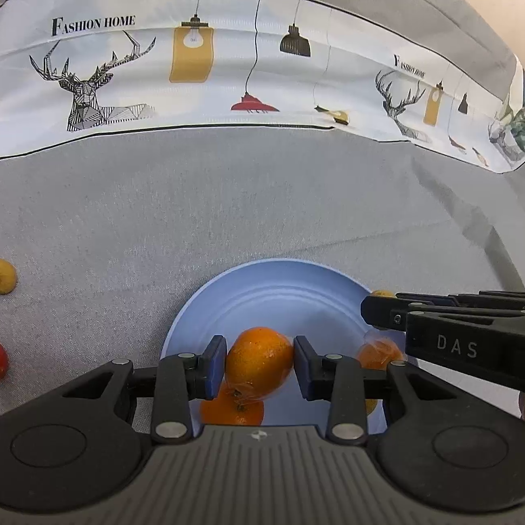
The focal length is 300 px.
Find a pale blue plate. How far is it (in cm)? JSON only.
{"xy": [295, 298], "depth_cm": 24.5}
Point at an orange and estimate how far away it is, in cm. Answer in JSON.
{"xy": [259, 363], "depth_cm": 13.9}
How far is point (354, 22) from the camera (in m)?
0.40
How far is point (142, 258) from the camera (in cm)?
23.6
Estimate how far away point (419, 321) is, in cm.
12.0
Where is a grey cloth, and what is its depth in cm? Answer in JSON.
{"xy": [111, 230], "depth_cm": 24.0}
